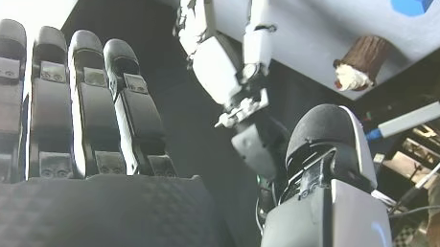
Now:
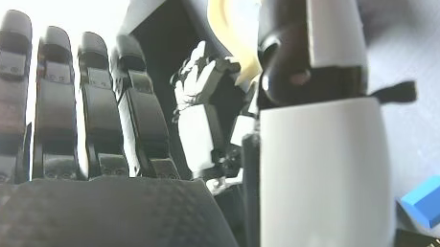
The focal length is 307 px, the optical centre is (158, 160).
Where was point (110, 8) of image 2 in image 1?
out of view
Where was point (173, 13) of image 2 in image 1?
out of view
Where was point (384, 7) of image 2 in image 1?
out of view
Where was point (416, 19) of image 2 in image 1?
out of view
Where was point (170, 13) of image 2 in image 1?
out of view
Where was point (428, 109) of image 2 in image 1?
out of view
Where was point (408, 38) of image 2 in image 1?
out of view
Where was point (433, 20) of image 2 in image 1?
out of view
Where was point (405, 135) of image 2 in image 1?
out of view
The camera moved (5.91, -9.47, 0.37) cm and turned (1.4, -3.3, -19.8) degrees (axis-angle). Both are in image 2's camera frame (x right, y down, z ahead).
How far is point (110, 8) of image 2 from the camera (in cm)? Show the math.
In image 1: out of view, so can't triangulate
Depth by eye ~ 52.4 cm
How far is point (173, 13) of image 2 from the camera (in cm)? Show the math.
In image 1: out of view, so can't triangulate
Depth by eye ~ 67.4 cm
